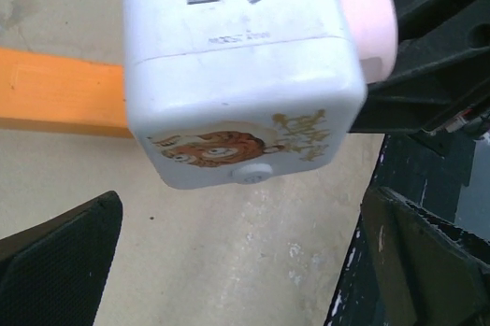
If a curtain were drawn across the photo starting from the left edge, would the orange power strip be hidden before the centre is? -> Yes
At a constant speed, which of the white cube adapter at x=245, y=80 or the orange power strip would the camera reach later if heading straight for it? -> The orange power strip
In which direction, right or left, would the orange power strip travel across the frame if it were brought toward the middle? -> Right
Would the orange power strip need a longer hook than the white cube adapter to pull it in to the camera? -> Yes
